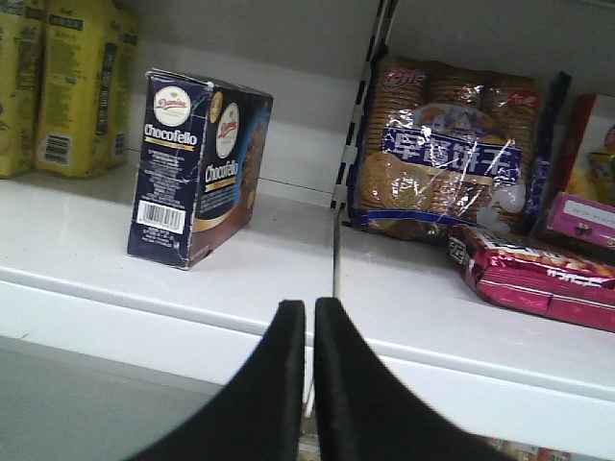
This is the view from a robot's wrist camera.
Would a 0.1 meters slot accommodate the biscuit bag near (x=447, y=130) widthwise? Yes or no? no
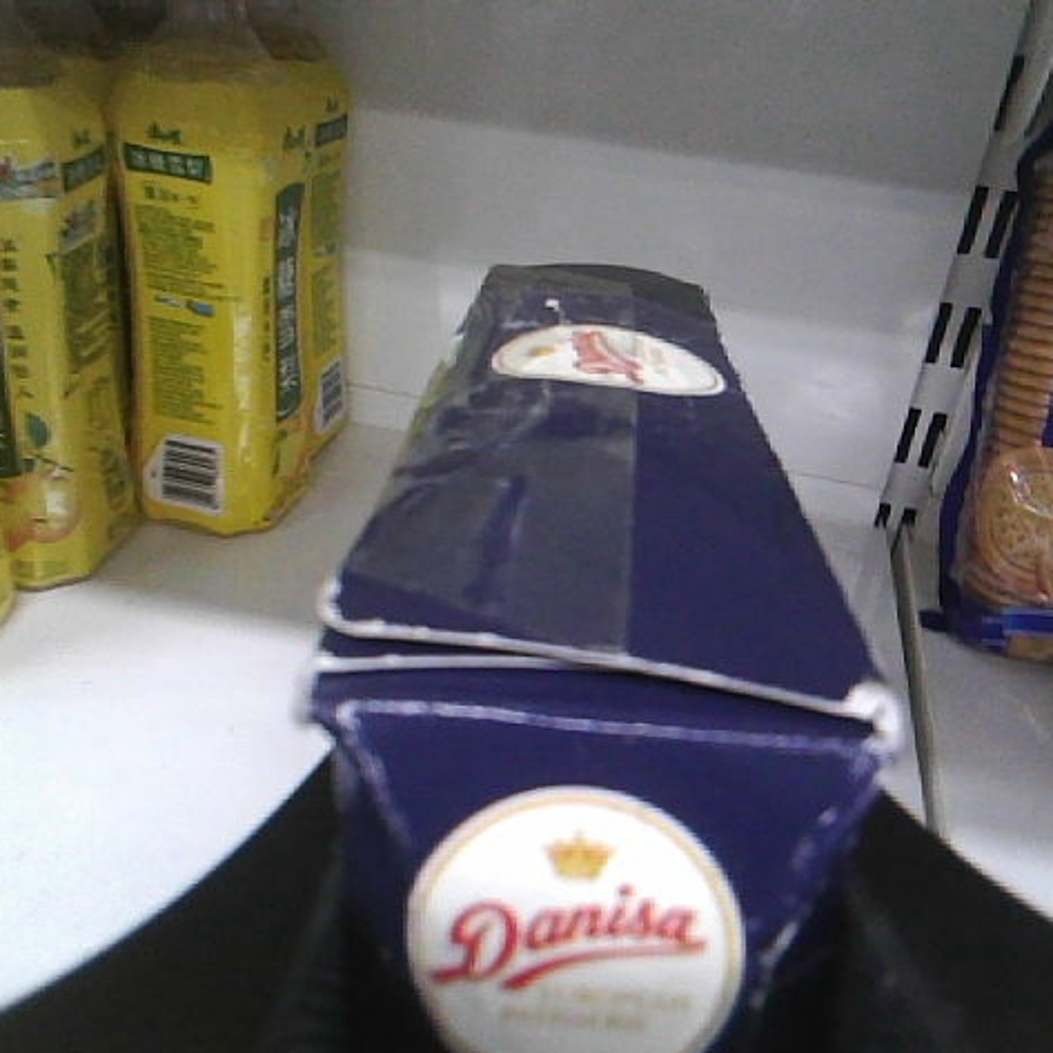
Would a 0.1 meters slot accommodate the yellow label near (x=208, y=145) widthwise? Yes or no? yes
